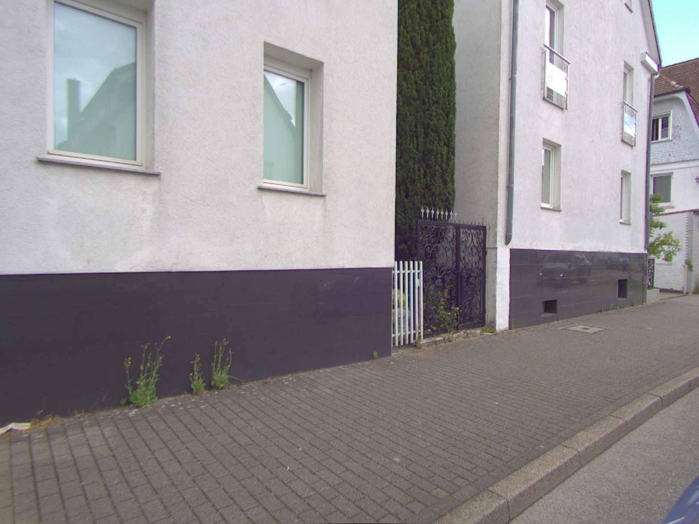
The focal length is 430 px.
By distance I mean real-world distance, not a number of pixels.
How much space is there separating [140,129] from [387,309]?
345cm

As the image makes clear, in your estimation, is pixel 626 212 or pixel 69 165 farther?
pixel 626 212

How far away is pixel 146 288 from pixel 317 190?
6.72 feet

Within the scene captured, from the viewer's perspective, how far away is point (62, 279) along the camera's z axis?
3479mm

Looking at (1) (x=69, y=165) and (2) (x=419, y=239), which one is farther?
(2) (x=419, y=239)

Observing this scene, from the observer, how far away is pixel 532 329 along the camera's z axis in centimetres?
791

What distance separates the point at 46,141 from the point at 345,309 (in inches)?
129

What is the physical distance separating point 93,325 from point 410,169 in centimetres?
500

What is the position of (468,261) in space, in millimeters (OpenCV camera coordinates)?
(2111, -1, 7540)

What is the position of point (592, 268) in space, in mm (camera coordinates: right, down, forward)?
(5942, 157, 10345)

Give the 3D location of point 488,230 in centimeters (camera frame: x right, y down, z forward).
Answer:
(255, -54, 781)

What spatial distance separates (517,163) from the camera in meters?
8.03

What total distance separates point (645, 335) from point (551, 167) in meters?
3.77

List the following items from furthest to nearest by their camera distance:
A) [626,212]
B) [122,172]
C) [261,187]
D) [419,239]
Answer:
[626,212] → [419,239] → [261,187] → [122,172]

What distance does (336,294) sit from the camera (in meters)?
5.19

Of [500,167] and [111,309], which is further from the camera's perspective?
[500,167]

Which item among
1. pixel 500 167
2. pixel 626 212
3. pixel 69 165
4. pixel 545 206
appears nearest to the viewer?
pixel 69 165

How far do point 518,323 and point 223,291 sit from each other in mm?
5888

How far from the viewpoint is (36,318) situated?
3.37 metres

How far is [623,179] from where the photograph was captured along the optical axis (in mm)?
11655

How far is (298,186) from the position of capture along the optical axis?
203 inches

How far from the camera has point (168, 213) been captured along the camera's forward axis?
4004 millimetres

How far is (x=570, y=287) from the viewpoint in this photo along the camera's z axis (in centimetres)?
951
